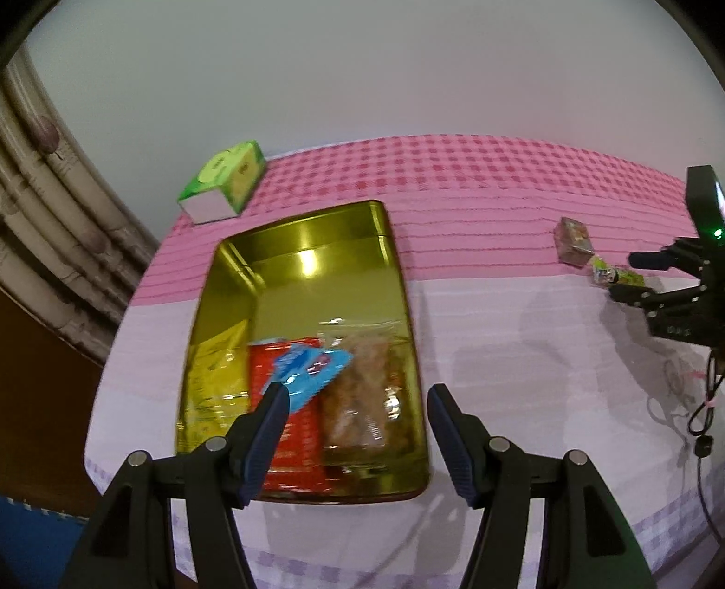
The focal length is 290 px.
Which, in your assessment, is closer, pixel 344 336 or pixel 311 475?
pixel 311 475

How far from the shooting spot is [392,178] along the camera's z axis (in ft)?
1.13

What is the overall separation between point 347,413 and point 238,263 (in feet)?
0.71

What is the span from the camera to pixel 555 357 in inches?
7.30

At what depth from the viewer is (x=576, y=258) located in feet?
0.71

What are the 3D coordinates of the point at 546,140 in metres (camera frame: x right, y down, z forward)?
(0.309, -0.262, 0.354)

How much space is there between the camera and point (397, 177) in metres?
0.34

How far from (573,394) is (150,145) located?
0.79 m

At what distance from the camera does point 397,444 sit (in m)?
0.14

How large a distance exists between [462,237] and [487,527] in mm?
263

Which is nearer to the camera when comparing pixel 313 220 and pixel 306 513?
pixel 306 513

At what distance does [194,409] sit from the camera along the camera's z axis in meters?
0.16

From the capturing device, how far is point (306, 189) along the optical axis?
1.220ft

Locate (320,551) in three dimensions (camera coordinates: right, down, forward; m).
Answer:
(-0.028, 0.180, 0.138)

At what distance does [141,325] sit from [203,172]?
245 mm

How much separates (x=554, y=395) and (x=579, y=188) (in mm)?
288

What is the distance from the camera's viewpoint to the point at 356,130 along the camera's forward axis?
0.42 metres

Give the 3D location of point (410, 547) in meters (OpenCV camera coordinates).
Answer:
(0.033, 0.168, 0.133)

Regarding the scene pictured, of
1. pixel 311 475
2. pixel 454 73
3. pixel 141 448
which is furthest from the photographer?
pixel 454 73

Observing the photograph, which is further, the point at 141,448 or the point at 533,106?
the point at 533,106

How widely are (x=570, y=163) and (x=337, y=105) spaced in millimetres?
375

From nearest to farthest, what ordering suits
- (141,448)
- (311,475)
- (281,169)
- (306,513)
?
(311,475)
(306,513)
(141,448)
(281,169)

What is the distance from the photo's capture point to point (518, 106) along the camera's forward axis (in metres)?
0.33
